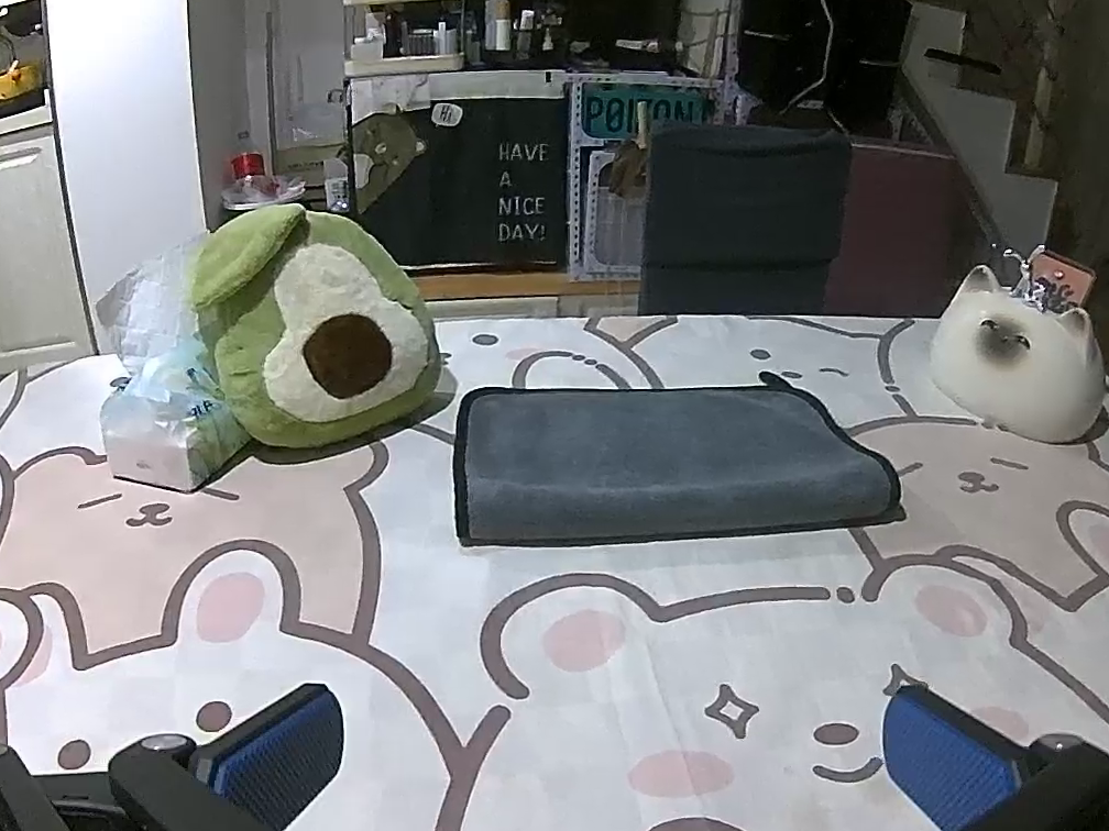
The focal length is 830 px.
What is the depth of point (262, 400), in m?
0.545
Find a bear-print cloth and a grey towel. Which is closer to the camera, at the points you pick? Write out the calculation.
Bear-print cloth: pixel (615, 644), depth ≈ 44.8 cm
Grey towel: pixel (670, 463), depth ≈ 57.6 cm
Comparison: 44.8 < 57.6
Closer to the camera: bear-print cloth
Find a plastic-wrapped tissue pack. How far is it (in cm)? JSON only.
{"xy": [169, 424], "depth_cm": 51.7}
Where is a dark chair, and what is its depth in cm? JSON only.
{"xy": [742, 215], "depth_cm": 138.5}
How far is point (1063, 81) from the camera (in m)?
2.131
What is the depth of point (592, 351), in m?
0.755
